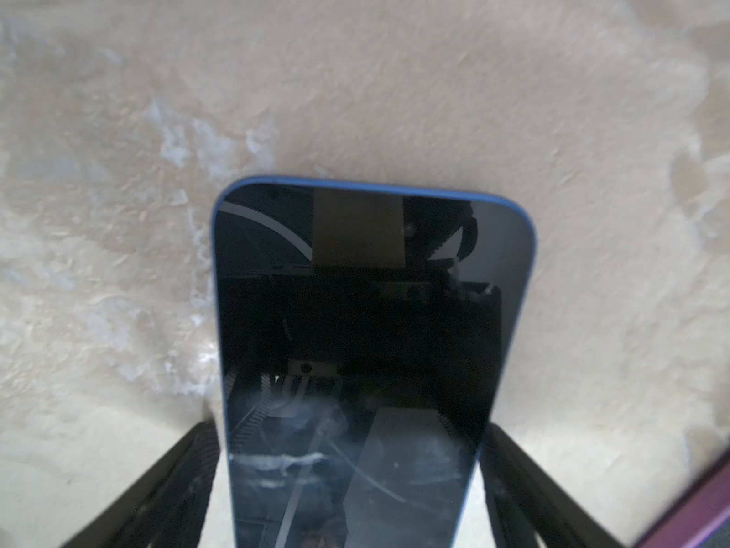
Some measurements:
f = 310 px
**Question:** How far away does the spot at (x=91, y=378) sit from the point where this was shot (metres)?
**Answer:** It's 0.089 m away.

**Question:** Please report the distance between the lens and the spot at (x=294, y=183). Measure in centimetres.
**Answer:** Maybe 6.5 cm.

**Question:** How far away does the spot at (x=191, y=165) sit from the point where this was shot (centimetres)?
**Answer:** 7.0 cm.

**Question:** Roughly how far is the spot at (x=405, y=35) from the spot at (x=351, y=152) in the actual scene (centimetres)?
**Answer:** About 2.5 cm.

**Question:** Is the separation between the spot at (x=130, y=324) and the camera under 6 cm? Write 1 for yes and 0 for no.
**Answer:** 0

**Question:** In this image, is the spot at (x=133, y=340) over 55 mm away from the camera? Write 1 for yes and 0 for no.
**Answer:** 1

